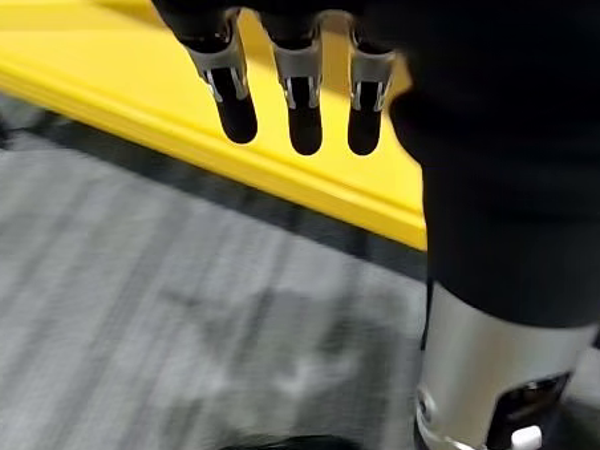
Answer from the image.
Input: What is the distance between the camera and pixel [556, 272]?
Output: The range from the camera to pixel [556, 272] is 6.8 centimeters.
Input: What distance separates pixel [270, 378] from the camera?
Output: Pixel [270, 378] has a depth from the camera of 52.6 centimeters.
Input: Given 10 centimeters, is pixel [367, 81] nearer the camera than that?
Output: nope
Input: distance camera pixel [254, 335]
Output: The camera sees pixel [254, 335] at a depth of 55.6 centimeters.
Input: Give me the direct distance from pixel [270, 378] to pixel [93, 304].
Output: As the crow flies, pixel [270, 378] to pixel [93, 304] is 25.6 centimeters.
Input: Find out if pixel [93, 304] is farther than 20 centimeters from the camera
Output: yep
